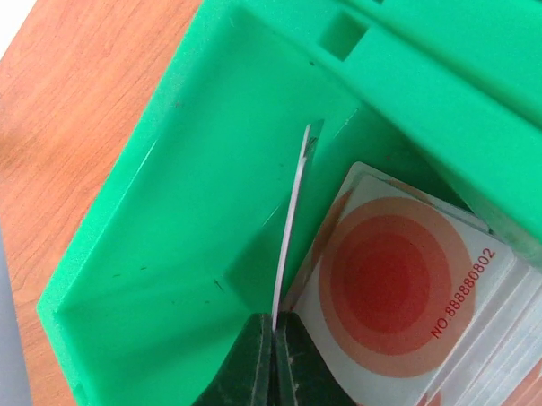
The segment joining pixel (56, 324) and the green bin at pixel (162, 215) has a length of 45 mm.
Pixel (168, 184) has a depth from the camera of 96 mm.
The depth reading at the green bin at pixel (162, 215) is 104 mm.
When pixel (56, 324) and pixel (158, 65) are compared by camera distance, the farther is pixel (158, 65).
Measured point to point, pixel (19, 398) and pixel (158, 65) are 329 mm apart.
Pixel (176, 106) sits 82 mm from the camera.
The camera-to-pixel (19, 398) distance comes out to 316 mm.
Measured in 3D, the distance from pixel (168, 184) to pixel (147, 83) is 134 mm.
